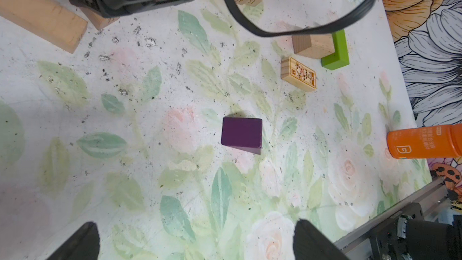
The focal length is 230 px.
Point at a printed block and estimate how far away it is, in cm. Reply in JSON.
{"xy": [298, 75], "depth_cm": 31.5}
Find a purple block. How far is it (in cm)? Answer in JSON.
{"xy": [241, 136], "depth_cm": 23.9}
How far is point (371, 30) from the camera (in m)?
0.52
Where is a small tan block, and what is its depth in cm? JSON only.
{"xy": [310, 46], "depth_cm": 32.4}
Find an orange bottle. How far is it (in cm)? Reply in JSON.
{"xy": [430, 143], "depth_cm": 39.2}
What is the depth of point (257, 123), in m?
0.24
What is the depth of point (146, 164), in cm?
19.8
